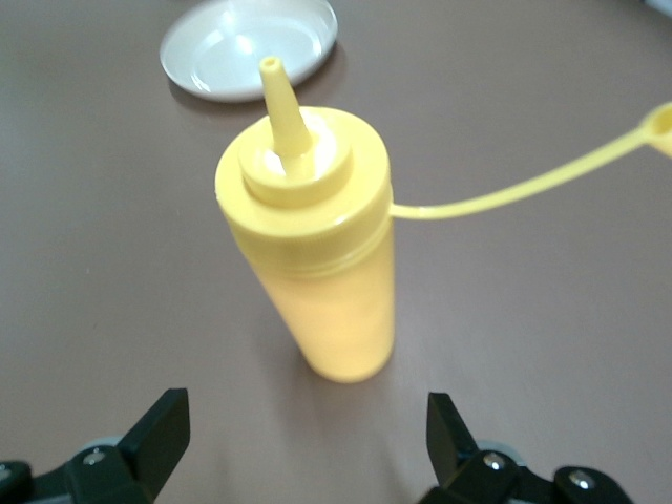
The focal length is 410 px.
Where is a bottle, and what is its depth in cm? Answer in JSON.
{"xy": [305, 188], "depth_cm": 12.1}
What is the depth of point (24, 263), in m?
0.346
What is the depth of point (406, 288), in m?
0.288
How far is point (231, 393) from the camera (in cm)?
26.4
